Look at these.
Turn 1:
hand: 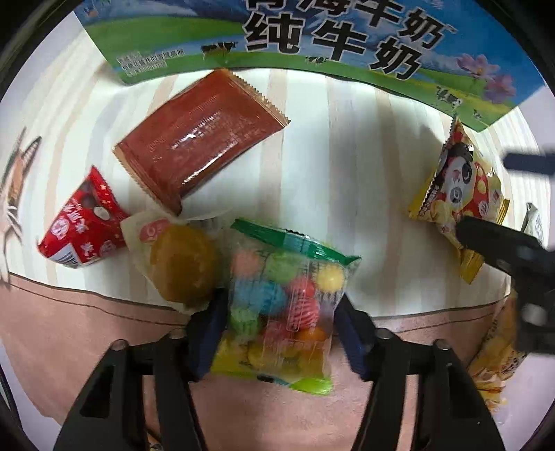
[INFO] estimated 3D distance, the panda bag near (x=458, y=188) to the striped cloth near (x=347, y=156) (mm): 71
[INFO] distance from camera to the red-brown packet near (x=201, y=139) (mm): 112
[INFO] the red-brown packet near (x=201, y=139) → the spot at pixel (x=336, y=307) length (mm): 117
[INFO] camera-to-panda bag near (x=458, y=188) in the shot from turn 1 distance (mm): 85
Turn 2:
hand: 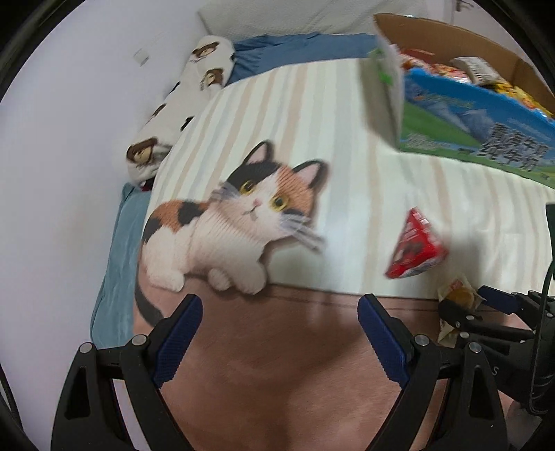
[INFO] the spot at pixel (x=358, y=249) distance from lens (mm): 173
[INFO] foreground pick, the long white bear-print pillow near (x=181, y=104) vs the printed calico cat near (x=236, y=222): printed calico cat
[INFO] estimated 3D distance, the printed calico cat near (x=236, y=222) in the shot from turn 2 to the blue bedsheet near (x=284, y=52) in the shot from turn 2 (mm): 1215
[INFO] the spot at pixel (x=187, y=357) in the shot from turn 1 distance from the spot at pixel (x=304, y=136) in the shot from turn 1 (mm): 128
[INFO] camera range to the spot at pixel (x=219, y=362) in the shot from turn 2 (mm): 177
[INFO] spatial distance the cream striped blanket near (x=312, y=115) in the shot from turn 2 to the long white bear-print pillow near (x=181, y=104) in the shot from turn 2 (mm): 803
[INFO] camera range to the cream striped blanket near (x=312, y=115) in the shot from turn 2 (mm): 226
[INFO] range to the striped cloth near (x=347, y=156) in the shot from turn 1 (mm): 121
